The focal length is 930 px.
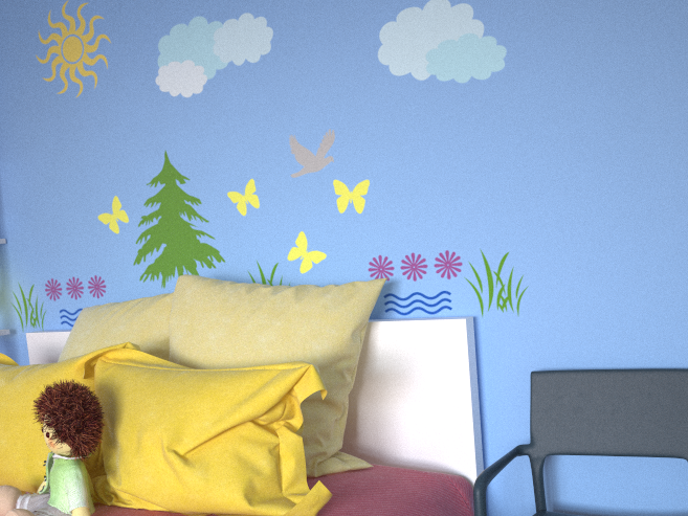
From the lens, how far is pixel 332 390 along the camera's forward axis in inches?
89.2

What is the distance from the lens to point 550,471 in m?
2.31

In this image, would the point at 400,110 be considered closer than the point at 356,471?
No

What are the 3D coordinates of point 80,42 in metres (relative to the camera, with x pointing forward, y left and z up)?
(2.95, 0.82, 0.66)

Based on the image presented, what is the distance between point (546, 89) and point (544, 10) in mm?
180

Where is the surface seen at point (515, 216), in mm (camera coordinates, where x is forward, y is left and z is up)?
(2316, -425, 102)

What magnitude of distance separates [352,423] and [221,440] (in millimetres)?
596

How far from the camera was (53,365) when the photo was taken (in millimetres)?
2300

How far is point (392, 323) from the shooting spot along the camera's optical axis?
94.6 inches

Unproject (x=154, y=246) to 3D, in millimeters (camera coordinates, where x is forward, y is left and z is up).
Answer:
(2867, 583, 34)

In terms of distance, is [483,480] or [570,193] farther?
[570,193]

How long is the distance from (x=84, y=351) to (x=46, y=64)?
39.6 inches

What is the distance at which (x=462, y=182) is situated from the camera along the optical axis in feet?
7.80

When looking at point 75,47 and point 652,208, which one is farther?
point 75,47

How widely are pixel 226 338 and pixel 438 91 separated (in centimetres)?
82

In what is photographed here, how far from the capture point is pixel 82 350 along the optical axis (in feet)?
8.45

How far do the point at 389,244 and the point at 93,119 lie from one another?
1083 mm

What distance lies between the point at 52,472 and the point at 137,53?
1.37 metres

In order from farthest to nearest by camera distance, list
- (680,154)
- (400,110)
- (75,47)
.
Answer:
(75,47), (400,110), (680,154)

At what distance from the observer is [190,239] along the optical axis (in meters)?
2.80

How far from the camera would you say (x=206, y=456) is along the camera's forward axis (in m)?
1.94

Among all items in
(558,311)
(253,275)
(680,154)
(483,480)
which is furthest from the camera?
(253,275)

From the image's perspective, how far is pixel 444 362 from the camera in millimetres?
2340
